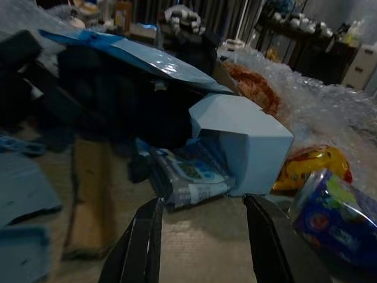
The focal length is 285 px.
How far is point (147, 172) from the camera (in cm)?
26.7
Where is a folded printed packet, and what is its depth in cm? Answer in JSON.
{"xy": [191, 178], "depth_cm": 25.3}
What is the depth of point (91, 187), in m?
0.233
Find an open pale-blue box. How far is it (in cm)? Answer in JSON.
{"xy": [243, 143], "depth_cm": 24.0}
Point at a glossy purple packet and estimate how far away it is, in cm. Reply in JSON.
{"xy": [350, 221], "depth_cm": 19.8}
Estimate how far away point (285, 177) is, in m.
0.273
